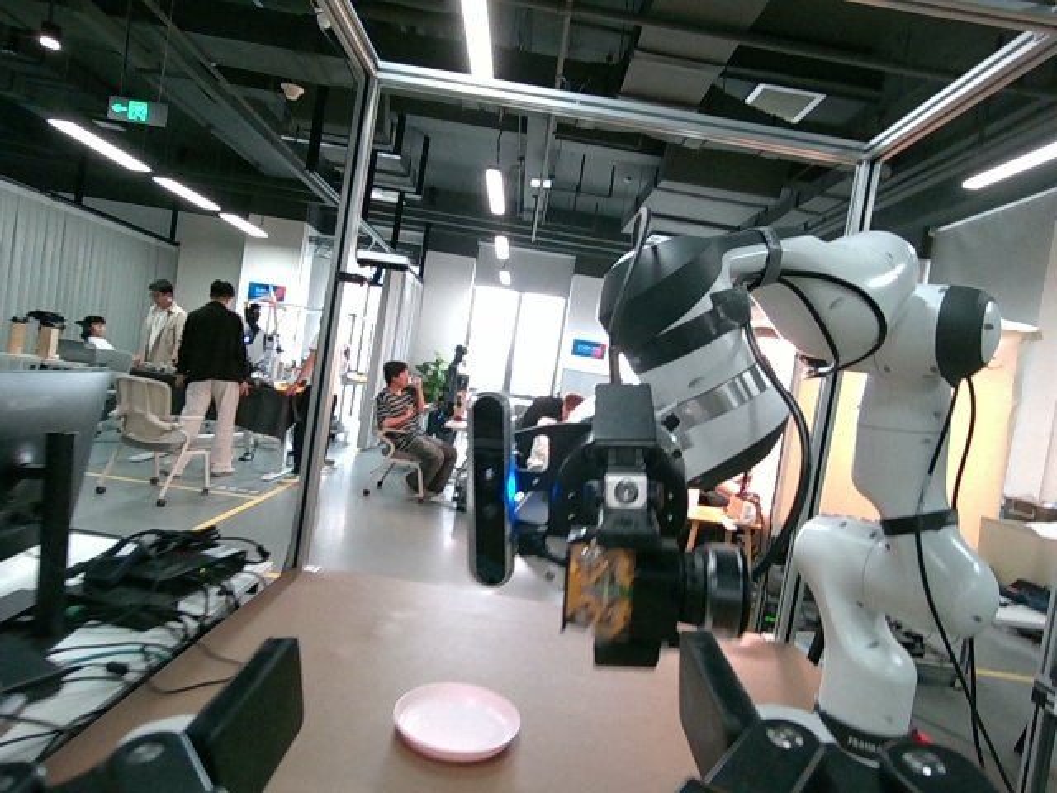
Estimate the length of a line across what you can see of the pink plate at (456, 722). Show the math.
Physical span ≈ 17.8 cm
Edge pixels: (395, 722), (519, 722)
Span in pixels = 519 − 395 = 124 px
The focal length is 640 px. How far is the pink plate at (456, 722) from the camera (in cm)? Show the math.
Depth = focal length × physical span / span in pixels = 640 × 17.8 / 124 = 91.9 cm
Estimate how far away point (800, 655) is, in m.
1.43
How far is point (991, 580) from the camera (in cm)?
74.6
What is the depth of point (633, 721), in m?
1.02
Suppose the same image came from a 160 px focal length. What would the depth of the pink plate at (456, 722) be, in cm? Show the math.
Depth = focal length × physical span / span in pixels = 160 × 17.8 / 124 = 23.0 cm
